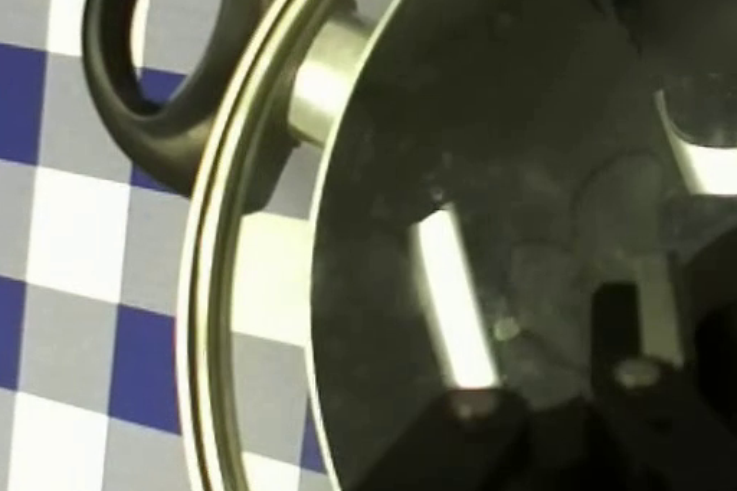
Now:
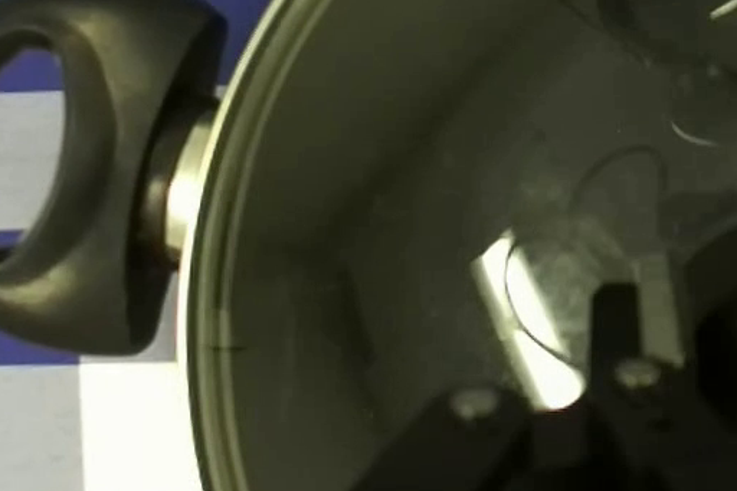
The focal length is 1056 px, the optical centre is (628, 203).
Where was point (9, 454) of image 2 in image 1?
[155, 270]
